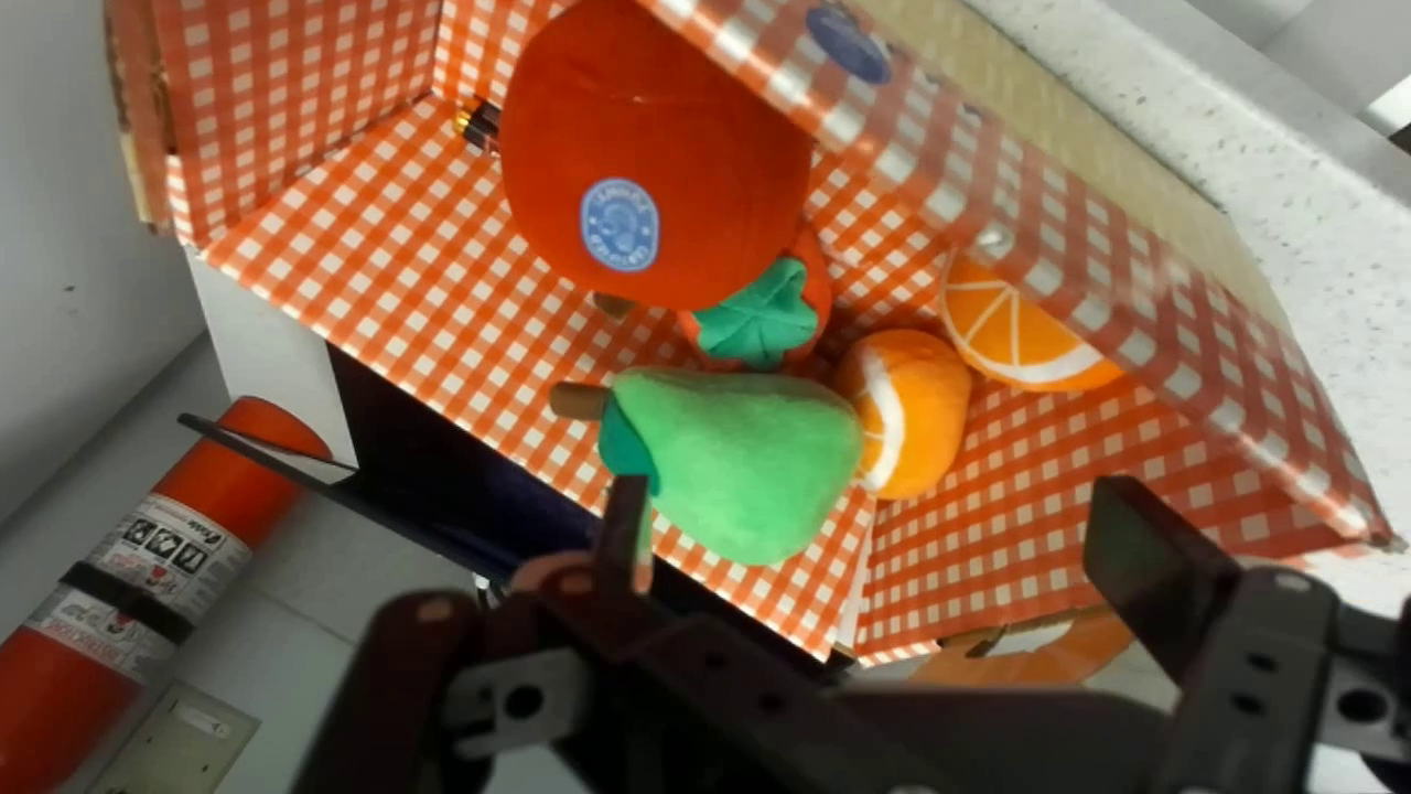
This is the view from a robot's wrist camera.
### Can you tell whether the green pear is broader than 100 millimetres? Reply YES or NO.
NO

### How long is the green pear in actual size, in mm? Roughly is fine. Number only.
85

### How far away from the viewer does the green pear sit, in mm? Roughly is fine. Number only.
252

